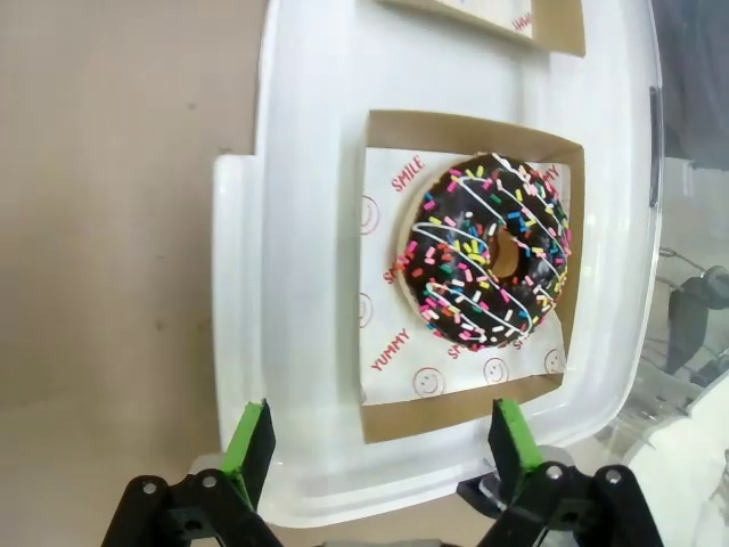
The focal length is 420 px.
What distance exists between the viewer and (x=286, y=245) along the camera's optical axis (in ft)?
0.535

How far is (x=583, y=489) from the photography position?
84mm

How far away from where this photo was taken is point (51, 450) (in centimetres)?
16.4

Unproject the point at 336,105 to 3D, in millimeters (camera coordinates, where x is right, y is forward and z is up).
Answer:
(-9, 158, 74)

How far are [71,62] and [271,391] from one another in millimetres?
173

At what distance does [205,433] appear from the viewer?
0.592ft

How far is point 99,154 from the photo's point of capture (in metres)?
0.145

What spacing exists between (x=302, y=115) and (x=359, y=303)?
0.080 meters

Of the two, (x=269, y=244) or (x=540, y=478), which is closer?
(x=540, y=478)

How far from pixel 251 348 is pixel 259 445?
40 mm

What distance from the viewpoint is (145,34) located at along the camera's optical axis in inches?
5.40

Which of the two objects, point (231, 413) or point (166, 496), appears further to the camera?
point (231, 413)

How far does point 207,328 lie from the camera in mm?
171

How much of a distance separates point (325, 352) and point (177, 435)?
0.085 meters

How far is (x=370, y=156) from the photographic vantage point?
16.1cm

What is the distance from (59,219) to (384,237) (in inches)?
5.58

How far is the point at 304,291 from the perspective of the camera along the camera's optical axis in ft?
0.556

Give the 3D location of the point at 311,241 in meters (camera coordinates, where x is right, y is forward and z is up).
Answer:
(-0.019, 0.167, 0.018)

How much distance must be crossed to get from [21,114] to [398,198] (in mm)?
177

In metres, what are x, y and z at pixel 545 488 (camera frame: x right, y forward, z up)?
(0.044, 0.084, -0.048)
